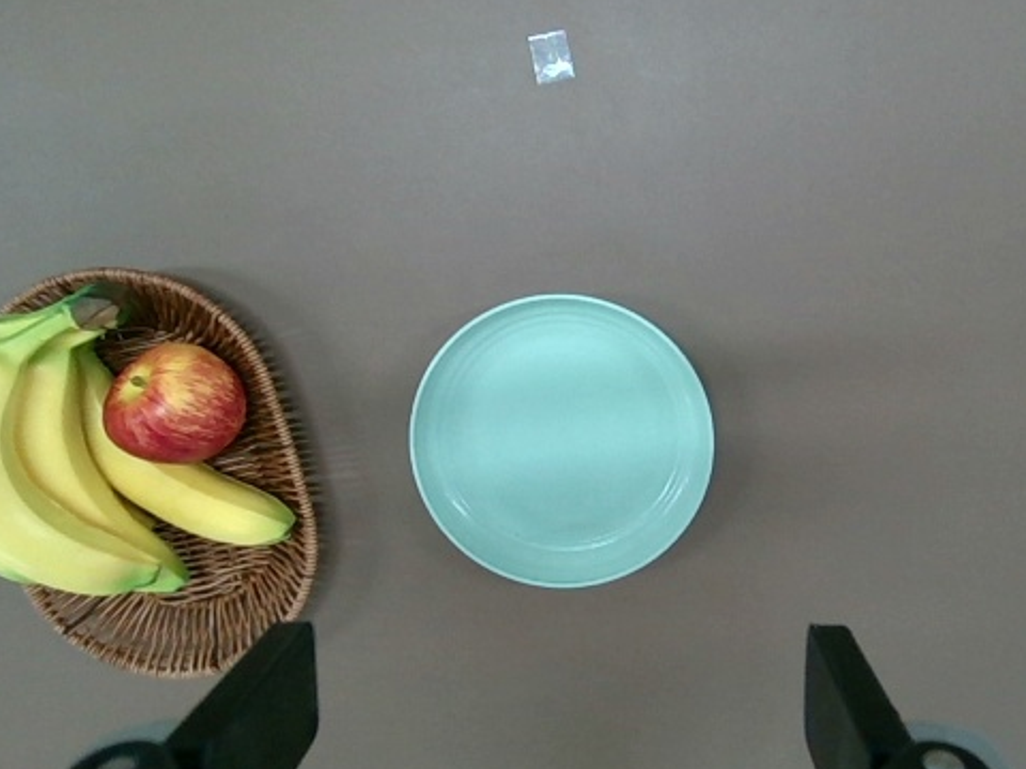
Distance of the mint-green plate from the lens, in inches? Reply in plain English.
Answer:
The scene depth at the mint-green plate is 22.0 inches.
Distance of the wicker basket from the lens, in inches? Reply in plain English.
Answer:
The scene depth at the wicker basket is 22.5 inches.
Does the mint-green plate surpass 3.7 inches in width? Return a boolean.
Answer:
True
